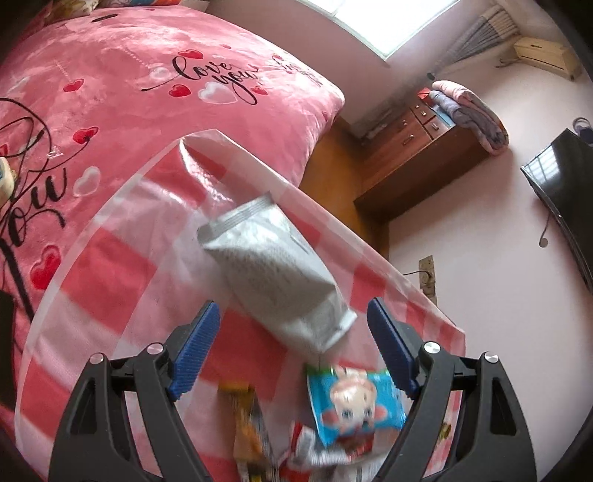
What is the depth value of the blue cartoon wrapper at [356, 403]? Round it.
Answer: approx. 0.14 meters
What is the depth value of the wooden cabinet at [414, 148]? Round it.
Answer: approx. 1.16 meters
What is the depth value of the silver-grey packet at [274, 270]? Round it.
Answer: approx. 0.15 meters
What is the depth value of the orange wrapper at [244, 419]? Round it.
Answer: approx. 0.10 meters
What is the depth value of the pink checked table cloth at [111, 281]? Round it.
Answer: approx. 0.11 meters
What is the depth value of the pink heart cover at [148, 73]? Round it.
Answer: approx. 0.33 meters
